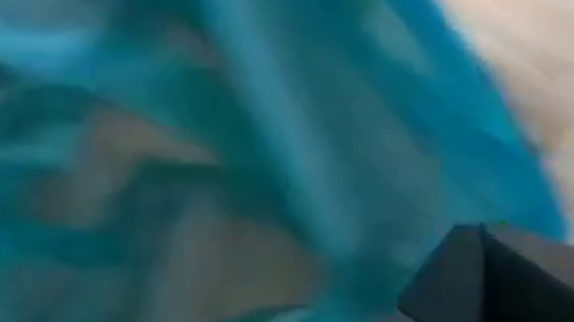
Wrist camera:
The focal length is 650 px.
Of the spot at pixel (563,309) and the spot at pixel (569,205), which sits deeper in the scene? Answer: the spot at pixel (569,205)
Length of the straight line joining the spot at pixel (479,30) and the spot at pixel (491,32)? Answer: 0.8 cm
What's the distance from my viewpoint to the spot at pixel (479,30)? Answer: 36.4 cm
